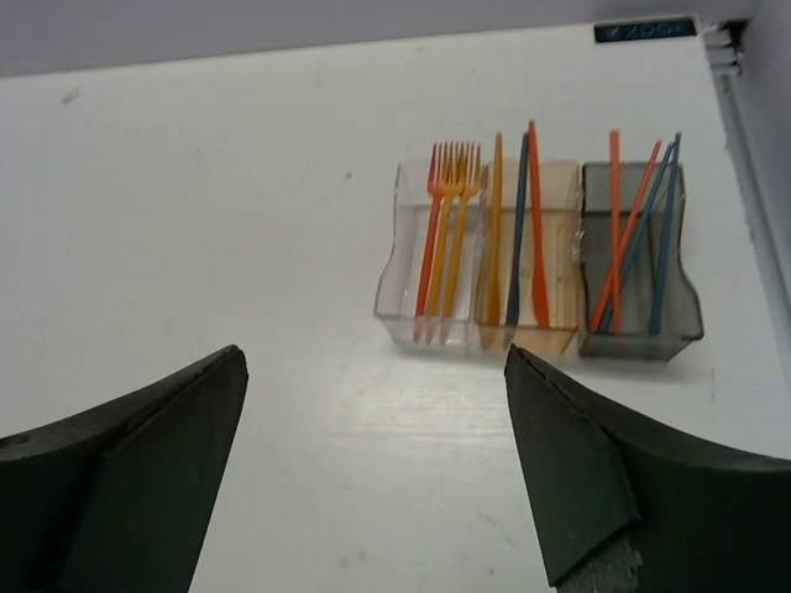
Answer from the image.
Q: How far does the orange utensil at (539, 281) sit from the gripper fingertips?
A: 31.0 centimetres
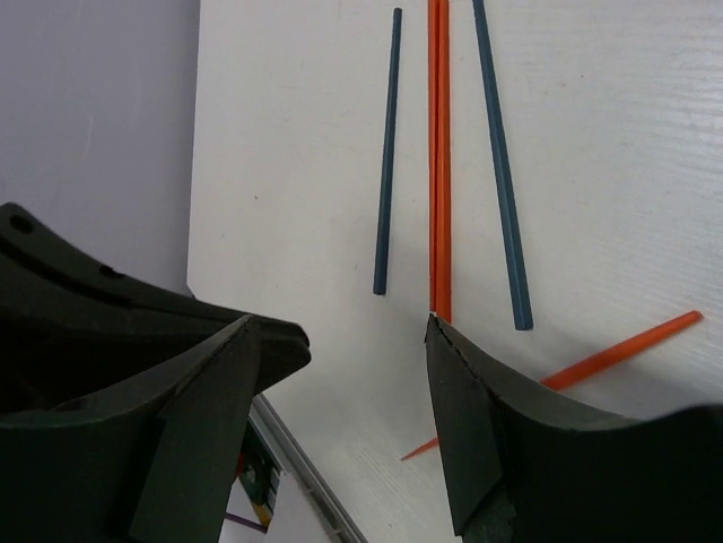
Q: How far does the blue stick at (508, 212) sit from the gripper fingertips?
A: 11.9 centimetres
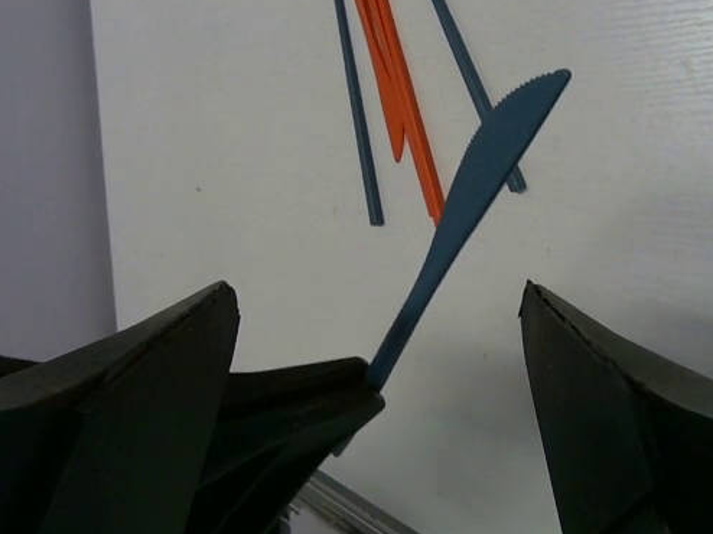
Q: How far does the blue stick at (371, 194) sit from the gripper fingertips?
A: 20.8 centimetres
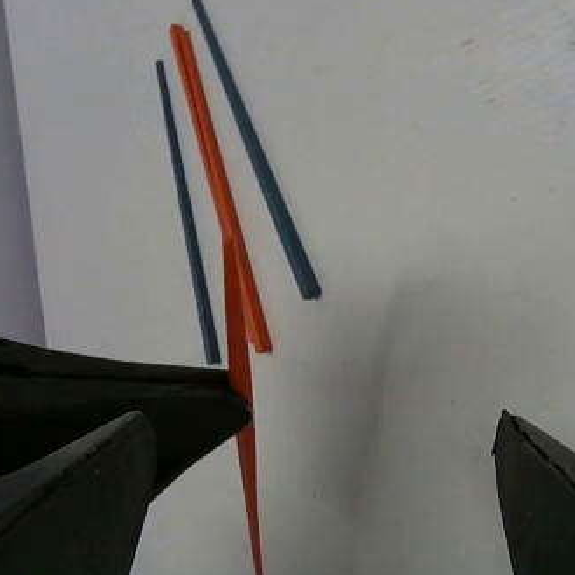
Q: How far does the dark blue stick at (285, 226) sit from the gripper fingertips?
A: 17.6 centimetres
